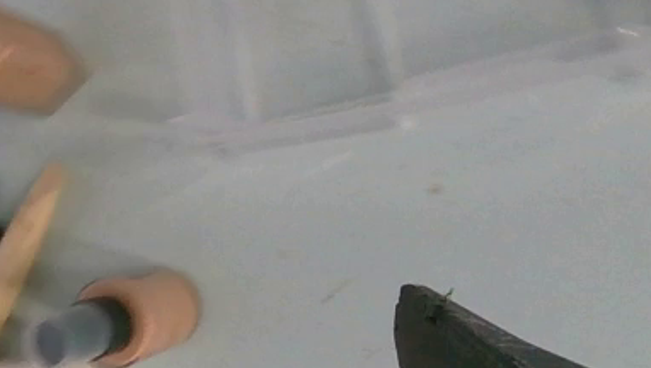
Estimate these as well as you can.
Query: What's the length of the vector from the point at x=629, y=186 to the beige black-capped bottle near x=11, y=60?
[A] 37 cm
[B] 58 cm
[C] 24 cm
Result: C
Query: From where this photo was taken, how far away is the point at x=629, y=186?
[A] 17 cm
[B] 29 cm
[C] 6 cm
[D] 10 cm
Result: B
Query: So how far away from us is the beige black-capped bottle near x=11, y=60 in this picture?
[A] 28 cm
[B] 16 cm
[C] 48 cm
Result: A
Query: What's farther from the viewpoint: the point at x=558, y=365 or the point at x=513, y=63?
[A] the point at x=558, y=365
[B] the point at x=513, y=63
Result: B
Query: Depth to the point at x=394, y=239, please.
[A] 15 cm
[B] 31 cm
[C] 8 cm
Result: B
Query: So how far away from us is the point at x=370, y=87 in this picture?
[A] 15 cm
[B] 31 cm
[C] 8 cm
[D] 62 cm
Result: B
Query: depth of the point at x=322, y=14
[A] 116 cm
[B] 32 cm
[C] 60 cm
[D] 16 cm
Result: B
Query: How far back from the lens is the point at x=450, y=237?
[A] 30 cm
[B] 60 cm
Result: A
